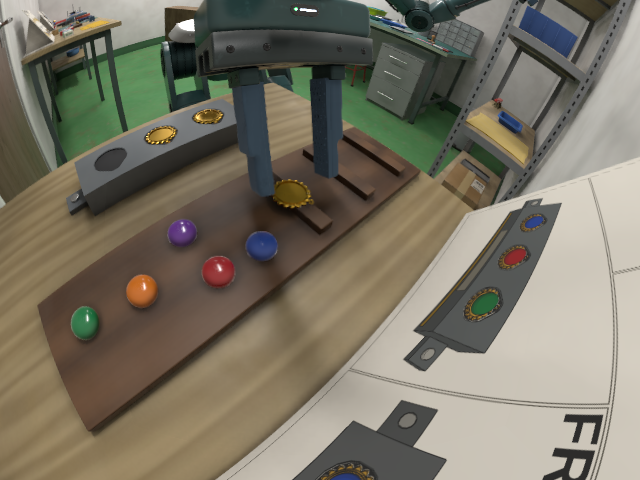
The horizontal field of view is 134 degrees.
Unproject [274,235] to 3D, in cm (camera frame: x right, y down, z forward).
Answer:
(-3.3, -0.3, 19.6)

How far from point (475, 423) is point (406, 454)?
2.7cm

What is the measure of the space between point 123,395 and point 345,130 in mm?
327

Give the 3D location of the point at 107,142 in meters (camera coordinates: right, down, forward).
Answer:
(-0.248, -0.114, 0.239)

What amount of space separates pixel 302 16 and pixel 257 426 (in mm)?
233

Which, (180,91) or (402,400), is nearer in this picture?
(402,400)

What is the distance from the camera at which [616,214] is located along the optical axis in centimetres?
9.3

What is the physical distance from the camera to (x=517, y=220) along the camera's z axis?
6.98 inches

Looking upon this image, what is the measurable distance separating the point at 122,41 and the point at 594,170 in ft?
15.602

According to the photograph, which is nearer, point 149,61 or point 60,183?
point 60,183

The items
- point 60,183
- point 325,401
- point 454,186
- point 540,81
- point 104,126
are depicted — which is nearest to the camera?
point 325,401

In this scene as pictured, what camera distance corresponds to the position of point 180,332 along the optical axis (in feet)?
0.462

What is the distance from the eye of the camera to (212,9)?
0.096 metres

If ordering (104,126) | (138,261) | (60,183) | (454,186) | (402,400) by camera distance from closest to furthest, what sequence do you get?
(402,400) < (138,261) < (60,183) < (454,186) < (104,126)

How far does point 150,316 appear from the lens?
0.141m

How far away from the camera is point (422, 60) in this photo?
1742 millimetres

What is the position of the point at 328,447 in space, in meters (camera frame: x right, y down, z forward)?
(0.004, 0.090, 0.095)

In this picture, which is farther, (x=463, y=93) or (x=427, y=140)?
(x=463, y=93)

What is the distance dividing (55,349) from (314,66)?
0.873ft

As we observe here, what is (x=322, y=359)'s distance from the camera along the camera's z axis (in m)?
0.157

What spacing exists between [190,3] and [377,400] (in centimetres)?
493.7

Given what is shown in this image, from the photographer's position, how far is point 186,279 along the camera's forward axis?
16.2 cm

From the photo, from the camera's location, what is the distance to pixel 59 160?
1126 millimetres
